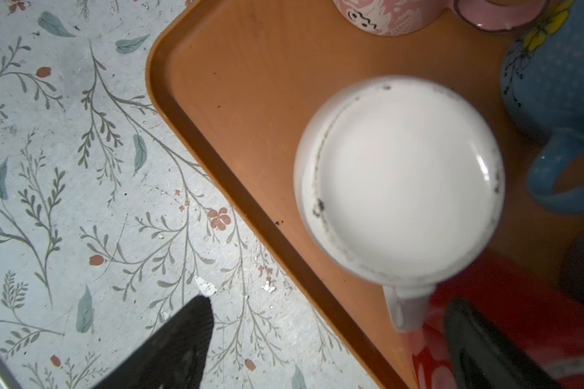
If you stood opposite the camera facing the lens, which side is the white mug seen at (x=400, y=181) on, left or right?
Left
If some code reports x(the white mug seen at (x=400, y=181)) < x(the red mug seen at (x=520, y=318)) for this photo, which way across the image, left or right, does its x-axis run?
Right
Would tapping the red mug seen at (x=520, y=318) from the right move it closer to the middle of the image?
Yes
